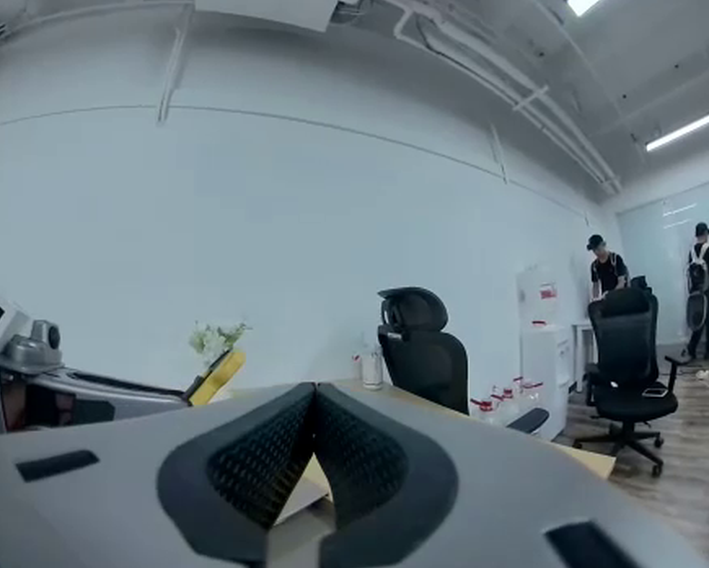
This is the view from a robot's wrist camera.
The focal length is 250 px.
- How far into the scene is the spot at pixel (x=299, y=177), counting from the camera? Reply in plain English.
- The spot at pixel (x=299, y=177) sits 113.5 cm from the camera.
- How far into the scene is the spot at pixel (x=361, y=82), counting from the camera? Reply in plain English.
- The spot at pixel (x=361, y=82) sits 141.4 cm from the camera.
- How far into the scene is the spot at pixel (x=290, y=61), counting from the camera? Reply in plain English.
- The spot at pixel (x=290, y=61) sits 120.1 cm from the camera.
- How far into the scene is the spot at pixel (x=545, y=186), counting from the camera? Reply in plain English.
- The spot at pixel (x=545, y=186) sits 240.3 cm from the camera.
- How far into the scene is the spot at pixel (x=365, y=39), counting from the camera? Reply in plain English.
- The spot at pixel (x=365, y=39) sits 148.9 cm from the camera.
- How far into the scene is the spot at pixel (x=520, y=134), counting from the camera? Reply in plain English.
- The spot at pixel (x=520, y=134) sits 234.7 cm from the camera.
